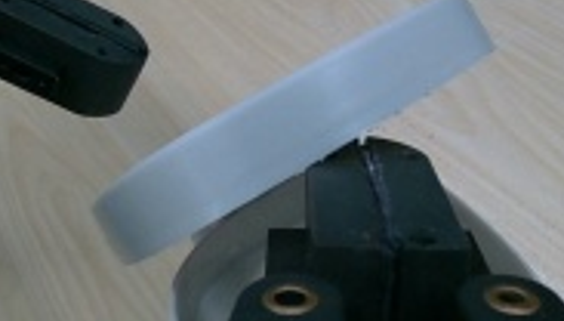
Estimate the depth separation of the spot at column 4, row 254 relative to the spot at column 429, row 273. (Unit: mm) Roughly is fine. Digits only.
207
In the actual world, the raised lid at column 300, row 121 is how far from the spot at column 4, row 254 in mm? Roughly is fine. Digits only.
229
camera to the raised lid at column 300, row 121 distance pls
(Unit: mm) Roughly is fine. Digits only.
94
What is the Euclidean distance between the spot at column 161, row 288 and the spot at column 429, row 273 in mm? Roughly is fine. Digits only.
204
